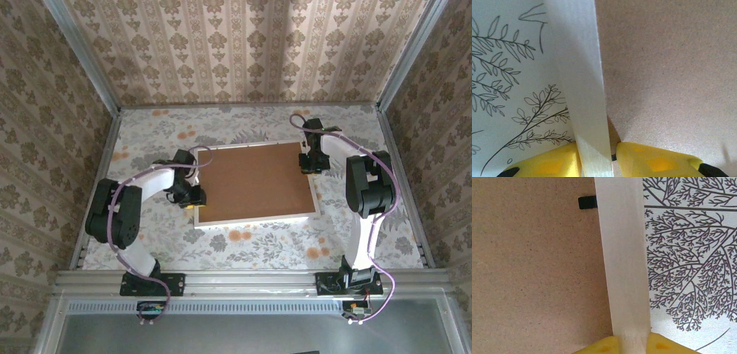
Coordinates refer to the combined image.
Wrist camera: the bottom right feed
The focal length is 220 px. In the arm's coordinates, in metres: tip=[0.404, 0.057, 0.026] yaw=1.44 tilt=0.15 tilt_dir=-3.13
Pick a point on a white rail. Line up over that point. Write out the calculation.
White rail: pixel (620, 239)
Spot straight below the gripper: (630, 343)
Error right in the image ≈ -0.004 m
Error up in the image ≈ 0.045 m
Image right, in the arm's axes = (cos(yaw), sin(yaw)) = (cos(1.44), sin(1.44)) = (0.130, 0.991)
Image up, in the arm's axes = (-sin(yaw), cos(yaw)) = (-0.991, 0.130)
Move = error right × image right + error up × image up = -0.004 × (0.130, 0.991) + 0.045 × (-0.991, 0.130) = (-0.045, 0.002) m
Goal = tip + move = (0.404, 0.057) + (-0.045, 0.002) = (0.359, 0.059) m
Distance to move = √((-0.045)² + 0.002²) = 0.045 m
Already lined up (within 0.02 m)? 0.045 ≥ 0.02, so no
